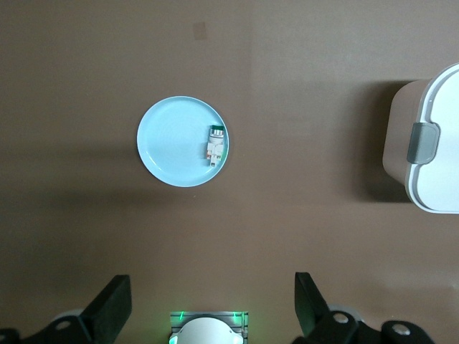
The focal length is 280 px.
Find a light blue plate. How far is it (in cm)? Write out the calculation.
Position in the image: (174, 128)
Endpoints: (137, 141), (228, 141)
Size in the image = 228 - 137 = 91 px
Actual size ≈ 18.5 cm
Distance from the camera = focal length * actual size / size in the image = 280 * 18.5 / 91 = 56.9 cm
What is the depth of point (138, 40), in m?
0.522
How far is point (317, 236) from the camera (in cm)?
63.9
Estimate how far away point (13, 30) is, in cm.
51.6
